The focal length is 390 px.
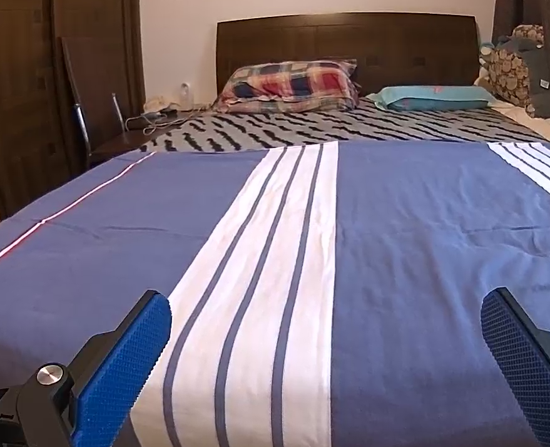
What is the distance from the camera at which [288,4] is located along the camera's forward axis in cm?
192.6

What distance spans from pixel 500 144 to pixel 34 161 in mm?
1860

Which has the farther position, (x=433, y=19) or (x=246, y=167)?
(x=433, y=19)

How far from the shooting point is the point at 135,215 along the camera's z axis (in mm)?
726

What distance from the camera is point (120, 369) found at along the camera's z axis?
8.5 cm

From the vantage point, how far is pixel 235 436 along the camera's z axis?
0.315m

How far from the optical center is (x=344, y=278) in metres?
0.461

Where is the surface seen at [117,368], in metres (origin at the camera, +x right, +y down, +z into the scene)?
(-0.039, 0.035, 0.084)

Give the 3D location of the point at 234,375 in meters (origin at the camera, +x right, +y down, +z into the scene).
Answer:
(-0.040, 0.141, 0.340)

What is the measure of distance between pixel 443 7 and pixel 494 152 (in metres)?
1.338

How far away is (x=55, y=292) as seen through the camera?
485mm

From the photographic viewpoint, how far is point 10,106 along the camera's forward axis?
4.305ft

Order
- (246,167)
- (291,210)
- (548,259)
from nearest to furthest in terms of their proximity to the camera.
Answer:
(548,259)
(291,210)
(246,167)

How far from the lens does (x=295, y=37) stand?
1939 mm

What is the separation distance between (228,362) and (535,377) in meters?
0.315

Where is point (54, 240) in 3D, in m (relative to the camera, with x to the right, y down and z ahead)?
(-0.409, 0.039, 0.629)

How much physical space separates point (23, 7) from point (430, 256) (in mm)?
1817

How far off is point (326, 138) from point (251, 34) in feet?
3.748

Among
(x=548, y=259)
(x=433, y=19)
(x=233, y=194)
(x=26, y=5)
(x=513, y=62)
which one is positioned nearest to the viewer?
(x=548, y=259)

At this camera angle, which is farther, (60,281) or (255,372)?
(60,281)

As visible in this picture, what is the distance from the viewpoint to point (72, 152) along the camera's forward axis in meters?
1.719

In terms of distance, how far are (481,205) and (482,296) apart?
308mm

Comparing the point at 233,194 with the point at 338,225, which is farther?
the point at 233,194
